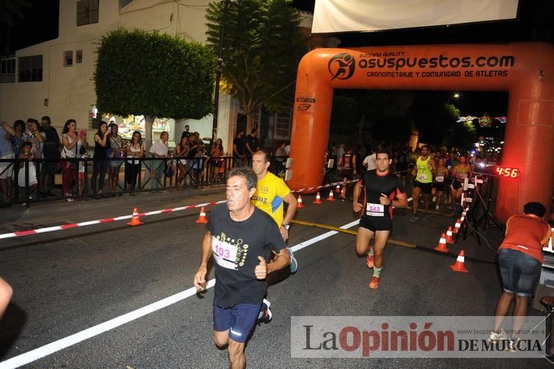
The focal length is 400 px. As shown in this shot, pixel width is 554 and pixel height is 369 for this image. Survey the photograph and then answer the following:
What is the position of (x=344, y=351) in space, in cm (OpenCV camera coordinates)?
(68, 169, 402)

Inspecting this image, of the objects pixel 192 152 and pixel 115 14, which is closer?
pixel 192 152

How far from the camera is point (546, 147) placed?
984 centimetres

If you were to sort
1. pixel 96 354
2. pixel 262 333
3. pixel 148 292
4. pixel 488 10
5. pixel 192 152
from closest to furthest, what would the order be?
pixel 96 354
pixel 262 333
pixel 148 292
pixel 488 10
pixel 192 152

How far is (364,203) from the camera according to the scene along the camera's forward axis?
602 centimetres

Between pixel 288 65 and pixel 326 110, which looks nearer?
pixel 326 110

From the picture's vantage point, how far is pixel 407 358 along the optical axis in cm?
399

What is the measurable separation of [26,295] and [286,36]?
61.0ft

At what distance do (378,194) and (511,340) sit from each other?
7.83 ft

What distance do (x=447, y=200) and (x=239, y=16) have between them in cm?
1316

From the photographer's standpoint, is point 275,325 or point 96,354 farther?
point 275,325

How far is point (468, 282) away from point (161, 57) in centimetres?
1319

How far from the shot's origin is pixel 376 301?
532cm

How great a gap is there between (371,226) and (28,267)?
191 inches

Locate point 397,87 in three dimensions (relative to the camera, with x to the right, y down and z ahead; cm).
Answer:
(364, -292, 1198)

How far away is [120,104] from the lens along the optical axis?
15.3 meters

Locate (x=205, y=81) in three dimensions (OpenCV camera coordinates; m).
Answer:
(-3.03, -4.39, 16.92)

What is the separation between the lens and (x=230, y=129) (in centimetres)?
2405

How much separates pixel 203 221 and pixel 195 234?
3.36ft

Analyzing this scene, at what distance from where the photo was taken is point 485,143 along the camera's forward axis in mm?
49375

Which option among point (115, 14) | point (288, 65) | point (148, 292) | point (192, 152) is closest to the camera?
point (148, 292)

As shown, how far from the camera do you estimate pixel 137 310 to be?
446cm

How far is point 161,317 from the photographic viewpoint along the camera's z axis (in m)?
4.35
